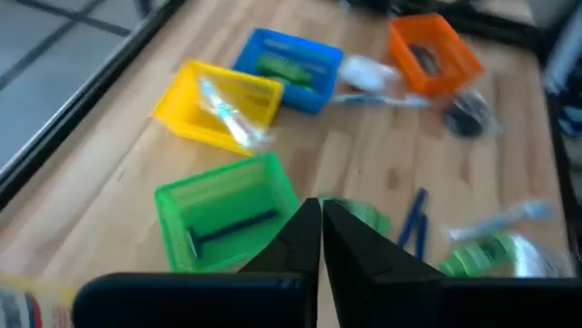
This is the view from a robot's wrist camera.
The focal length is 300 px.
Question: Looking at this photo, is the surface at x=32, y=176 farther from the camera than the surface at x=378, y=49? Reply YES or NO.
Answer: NO

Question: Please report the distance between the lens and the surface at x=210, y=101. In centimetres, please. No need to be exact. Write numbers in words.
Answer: Forty-one centimetres

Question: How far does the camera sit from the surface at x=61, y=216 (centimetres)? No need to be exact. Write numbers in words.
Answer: Thirty-seven centimetres

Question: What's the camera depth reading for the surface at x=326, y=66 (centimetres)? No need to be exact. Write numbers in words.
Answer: Fifty centimetres

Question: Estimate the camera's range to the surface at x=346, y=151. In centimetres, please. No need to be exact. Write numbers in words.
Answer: Forty-six centimetres

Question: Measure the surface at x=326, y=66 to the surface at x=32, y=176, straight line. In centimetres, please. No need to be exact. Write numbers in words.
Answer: Forty-six centimetres

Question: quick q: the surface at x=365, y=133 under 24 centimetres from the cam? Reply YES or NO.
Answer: NO

